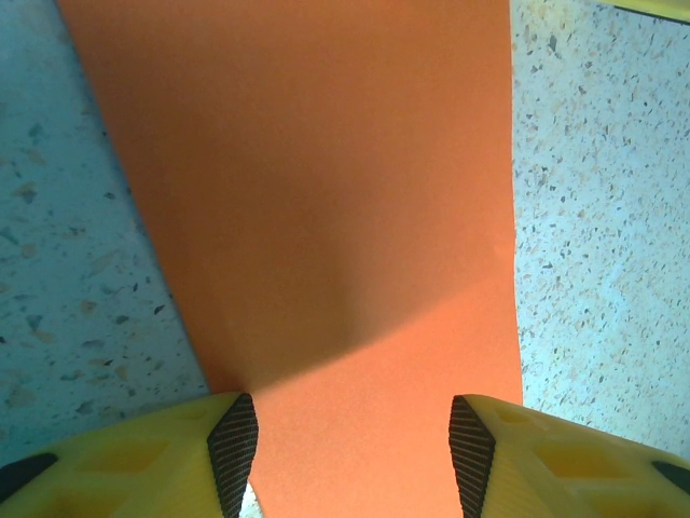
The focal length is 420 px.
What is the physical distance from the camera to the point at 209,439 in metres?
0.068

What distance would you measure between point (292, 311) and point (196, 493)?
40mm

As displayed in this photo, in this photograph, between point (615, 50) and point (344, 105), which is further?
point (615, 50)

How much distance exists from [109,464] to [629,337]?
0.682 ft

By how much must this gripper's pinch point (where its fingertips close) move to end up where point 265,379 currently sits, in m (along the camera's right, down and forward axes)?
(-0.019, -0.007, 0.001)

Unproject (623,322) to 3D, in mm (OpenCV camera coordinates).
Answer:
(123, 28, 183)

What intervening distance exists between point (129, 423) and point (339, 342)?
0.156 ft

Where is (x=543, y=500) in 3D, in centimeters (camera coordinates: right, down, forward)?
(2.5, 3.0, 5.2)

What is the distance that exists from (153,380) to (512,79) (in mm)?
113

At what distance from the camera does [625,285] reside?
0.175m

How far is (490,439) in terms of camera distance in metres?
0.068

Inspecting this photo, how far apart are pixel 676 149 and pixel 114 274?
20.6 cm

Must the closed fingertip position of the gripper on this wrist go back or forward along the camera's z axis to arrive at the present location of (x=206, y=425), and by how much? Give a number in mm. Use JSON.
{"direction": "back", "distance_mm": 21}

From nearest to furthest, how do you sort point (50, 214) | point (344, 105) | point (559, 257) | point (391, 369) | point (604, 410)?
point (50, 214) → point (344, 105) → point (391, 369) → point (559, 257) → point (604, 410)

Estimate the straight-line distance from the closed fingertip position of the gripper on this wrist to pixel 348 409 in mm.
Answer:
17

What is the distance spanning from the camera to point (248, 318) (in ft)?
0.290

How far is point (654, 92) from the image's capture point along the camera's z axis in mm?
150

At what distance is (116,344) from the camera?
0.076 metres

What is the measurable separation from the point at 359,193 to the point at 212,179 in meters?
0.033

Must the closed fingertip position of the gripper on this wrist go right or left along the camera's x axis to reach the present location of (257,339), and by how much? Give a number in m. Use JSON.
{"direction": "left", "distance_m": 0.020}

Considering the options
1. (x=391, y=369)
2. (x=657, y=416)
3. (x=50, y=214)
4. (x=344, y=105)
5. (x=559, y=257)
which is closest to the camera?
(x=50, y=214)

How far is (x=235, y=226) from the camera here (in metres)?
0.082

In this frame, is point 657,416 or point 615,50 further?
point 657,416

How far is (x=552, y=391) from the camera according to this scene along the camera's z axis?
16.5 centimetres

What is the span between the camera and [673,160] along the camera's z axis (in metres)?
0.170

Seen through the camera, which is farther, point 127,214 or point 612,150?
point 612,150

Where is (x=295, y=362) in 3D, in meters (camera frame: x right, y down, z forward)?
(-0.011, 0.024, 0.097)
